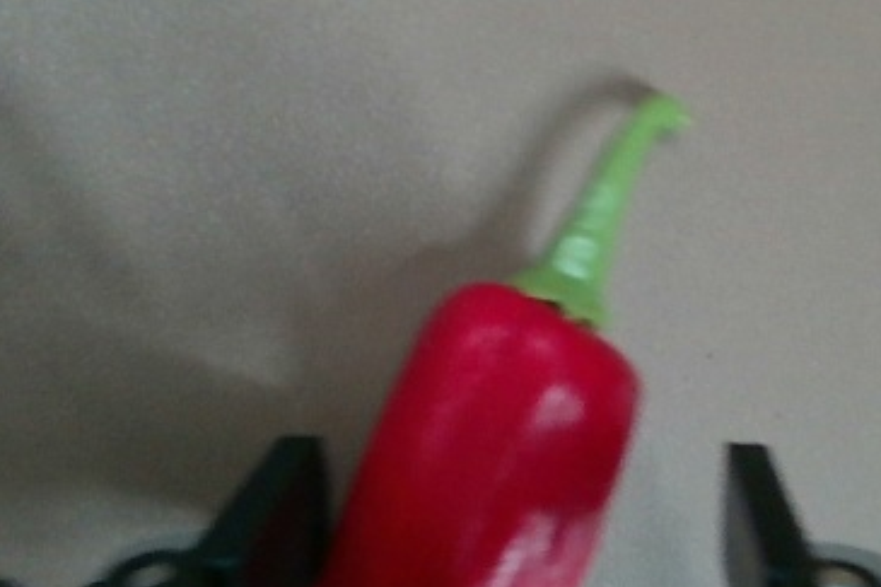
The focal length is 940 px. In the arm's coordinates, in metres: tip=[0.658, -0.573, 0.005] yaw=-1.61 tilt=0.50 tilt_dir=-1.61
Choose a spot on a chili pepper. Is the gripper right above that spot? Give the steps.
Chili pepper: pixel (469, 525)
Going straight down, the gripper lands at: (523, 516)
Offset right in the image: about -0.022 m
Offset up in the image: about 0.015 m
Image right, in the arm's axes = (cos(yaw), sin(yaw)) = (cos(-1.61), sin(-1.61)) = (-0.039, -0.999)
Image up, in the arm's axes = (-sin(yaw), cos(yaw)) = (0.999, -0.039)
Move = offset right * image right + offset up * image up = -0.022 * (-0.039, -0.999) + 0.015 * (0.999, -0.039) = (0.016, 0.021) m
Goal = tip + move = (0.658, -0.573) + (0.016, 0.021) = (0.674, -0.552) m
Distance to move = sqrt(0.016^2 + 0.021^2) = 0.026 m
Lined up (within 0.02 m)? 0.026 >= 0.02, so no
